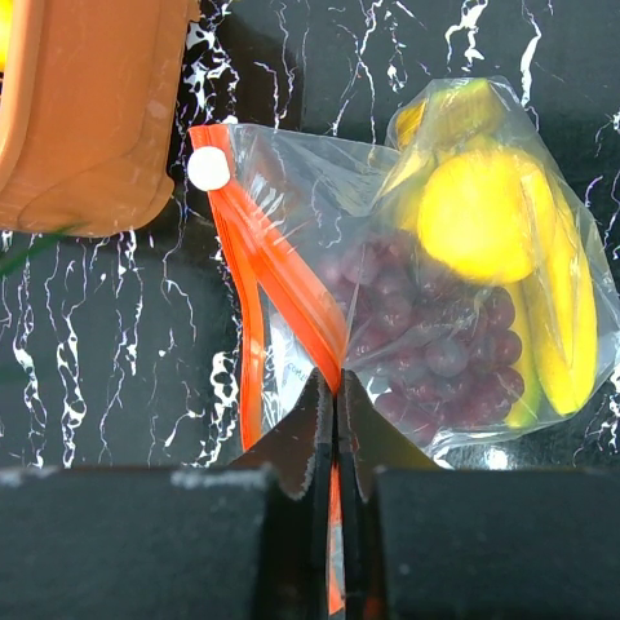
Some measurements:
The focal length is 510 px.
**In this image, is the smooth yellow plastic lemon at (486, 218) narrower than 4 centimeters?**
No.

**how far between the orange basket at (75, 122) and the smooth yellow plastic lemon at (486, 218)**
The real-world distance between the orange basket at (75, 122) and the smooth yellow plastic lemon at (486, 218) is approximately 24.5 centimeters.

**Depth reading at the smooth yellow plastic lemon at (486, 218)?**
Measured from the camera, the smooth yellow plastic lemon at (486, 218) is 24.6 centimeters away.

